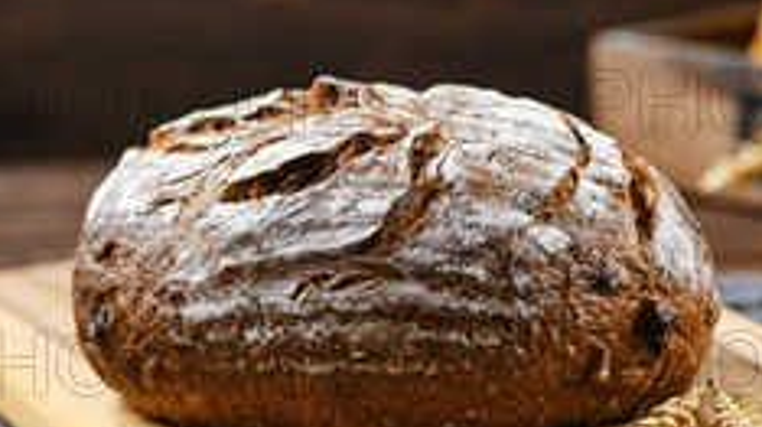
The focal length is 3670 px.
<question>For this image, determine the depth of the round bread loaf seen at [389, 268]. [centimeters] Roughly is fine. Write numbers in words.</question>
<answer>One hundred twenty centimetres.</answer>
